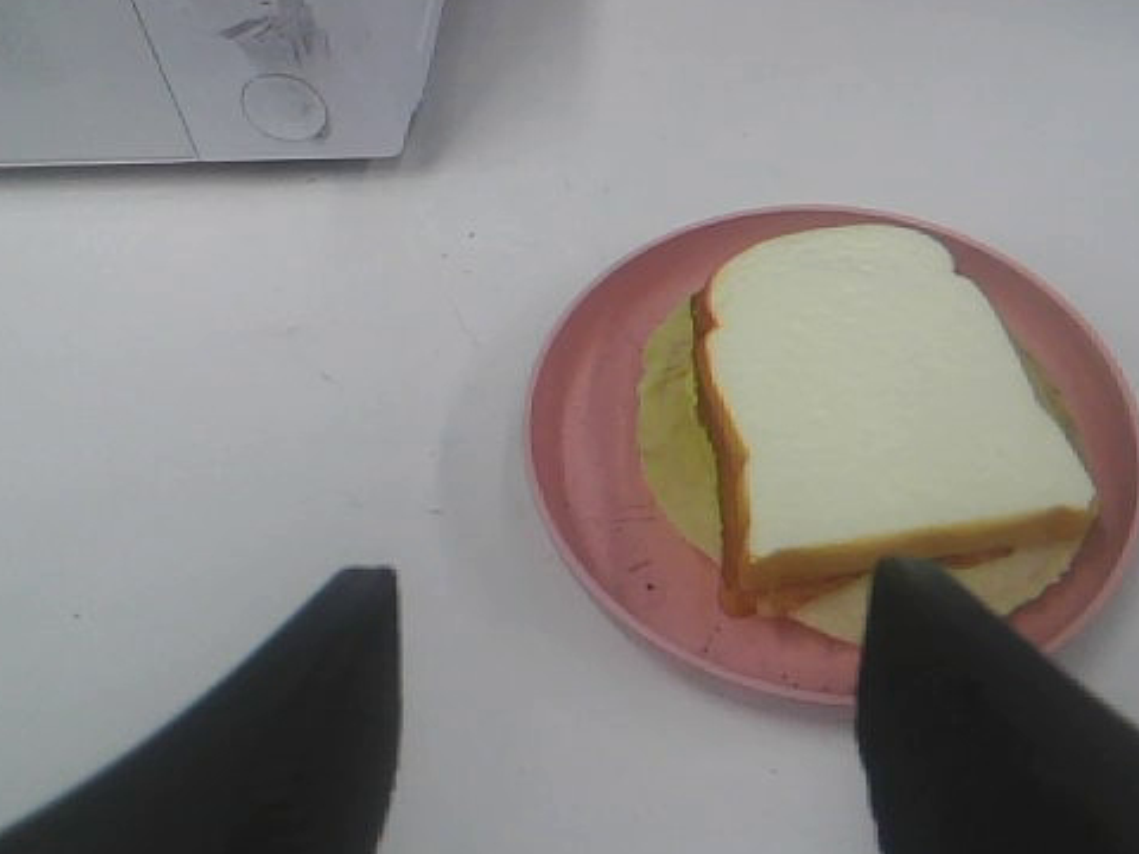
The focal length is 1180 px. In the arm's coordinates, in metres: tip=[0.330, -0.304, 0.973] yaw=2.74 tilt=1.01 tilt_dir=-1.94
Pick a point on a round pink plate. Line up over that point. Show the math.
Round pink plate: pixel (594, 459)
Spot straight below the gripper: below the picture
Offset right in the picture ≈ -0.017 m
Offset up in the picture ≈ 0.176 m
Picture right, in the arm's axes = (cos(yaw), sin(yaw)) = (cos(2.74), sin(2.74)) = (-0.920, 0.391)
Picture up, in the arm's axes = (-sin(yaw), cos(yaw)) = (-0.391, -0.920)
Move = offset right · picture right + offset up · picture up = -0.017 · (-0.920, 0.391) + 0.176 · (-0.391, -0.920) = (-0.053, -0.169) m
New position = tip + move = (0.330, -0.304) + (-0.053, -0.169) = (0.277, -0.473) m
Distance to move = √((-0.053)² + (-0.169)²) = 0.177 m
Lined up before the move (within 0.02 m)? 0.177 ≥ 0.02, so no
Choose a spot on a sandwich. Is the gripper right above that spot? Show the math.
Sandwich: pixel (876, 406)
Spot straight below the gripper: below the picture
Offset right in the picture ≈ 0.076 m
Offset up in the picture ≈ 0.163 m
Picture right, in the arm's axes = (cos(yaw), sin(yaw)) = (cos(2.74), sin(2.74)) = (-0.920, 0.391)
Picture up, in the arm's axes = (-sin(yaw), cos(yaw)) = (-0.391, -0.920)
Move = offset right · picture right + offset up · picture up = 0.076 · (-0.920, 0.391) + 0.163 · (-0.391, -0.920) = (-0.134, -0.120) m
New position = tip + move = (0.330, -0.304) + (-0.134, -0.120) = (0.196, -0.424) m
Distance to move = √((-0.134)² + (-0.120)²) = 0.180 m
Lined up (within 0.02 m)? 0.180 ≥ 0.02, so no
